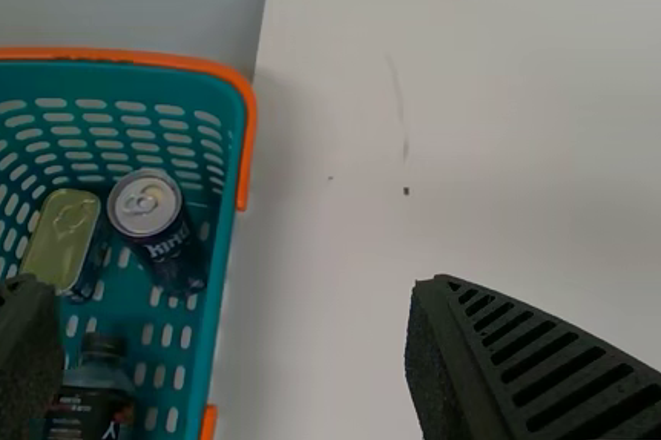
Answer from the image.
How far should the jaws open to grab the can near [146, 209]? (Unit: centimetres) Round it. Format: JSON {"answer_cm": 5}
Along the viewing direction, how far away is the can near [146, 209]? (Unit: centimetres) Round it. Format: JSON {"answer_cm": 44}
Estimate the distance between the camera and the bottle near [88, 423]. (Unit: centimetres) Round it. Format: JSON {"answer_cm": 47}
